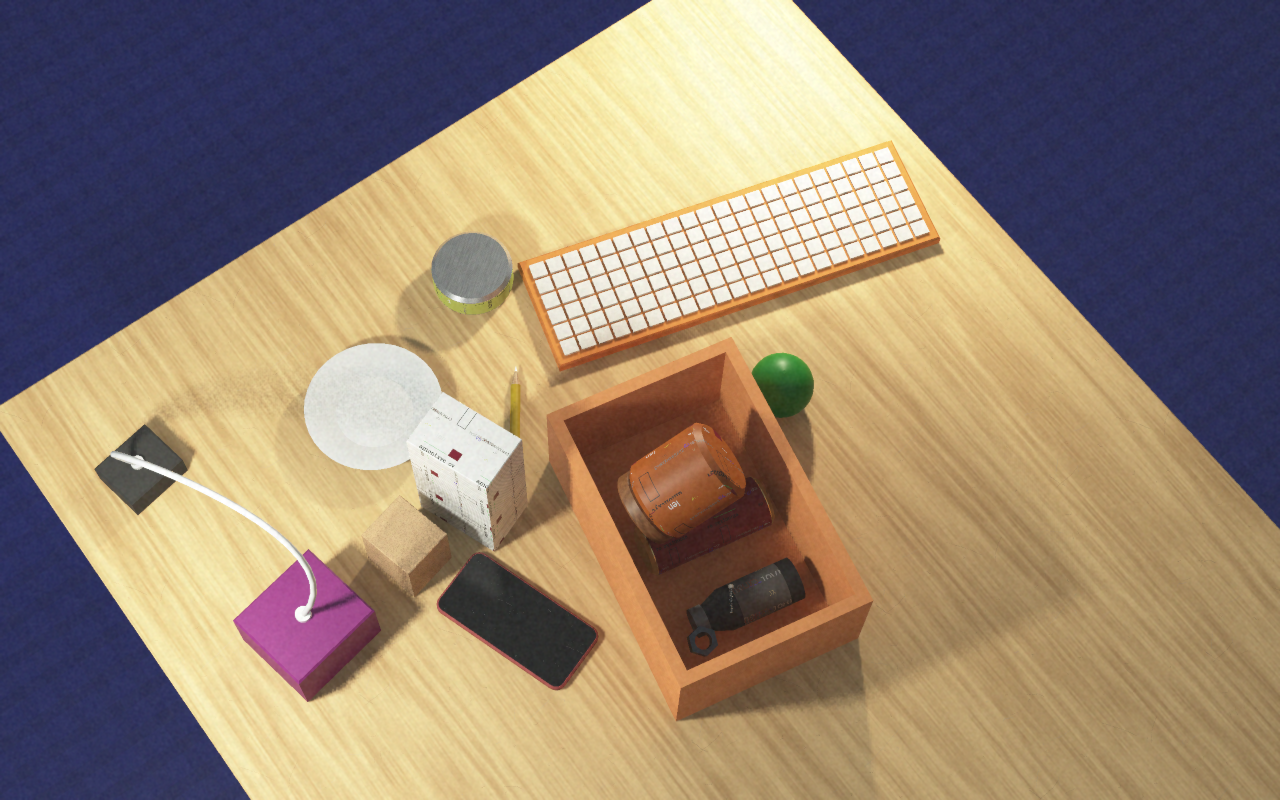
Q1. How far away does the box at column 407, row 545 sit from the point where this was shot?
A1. 6.4 feet

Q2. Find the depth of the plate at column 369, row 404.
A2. 6.9 feet

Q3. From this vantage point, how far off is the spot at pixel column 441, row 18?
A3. 10.9 feet

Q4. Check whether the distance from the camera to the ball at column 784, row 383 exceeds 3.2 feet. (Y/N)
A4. Y

